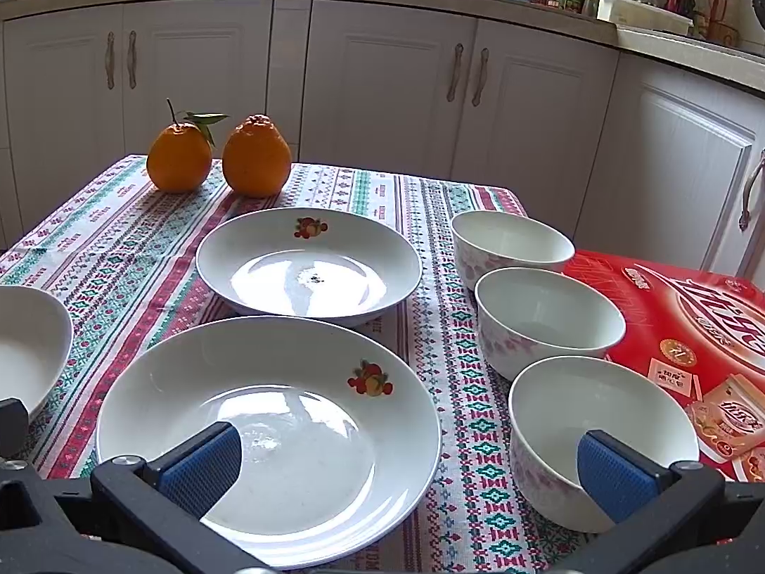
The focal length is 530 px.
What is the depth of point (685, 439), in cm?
25.8
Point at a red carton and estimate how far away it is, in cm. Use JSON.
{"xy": [754, 387], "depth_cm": 42.1}
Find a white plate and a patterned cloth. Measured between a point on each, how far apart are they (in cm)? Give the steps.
White plate: at (313, 263), depth ≈ 45.8 cm
Patterned cloth: at (114, 254), depth ≈ 42.7 cm
Gap across the image ≈ 18.8 cm
Depth gap = 45.8 − 42.7 = 3.1 cm
Distance = √(gap across the image² + depth gap²) = √(18.8² + 3.1²) = 19.1 cm
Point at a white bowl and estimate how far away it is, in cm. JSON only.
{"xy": [560, 399], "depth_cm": 29.9}
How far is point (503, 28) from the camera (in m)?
1.087
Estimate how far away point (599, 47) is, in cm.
111.9
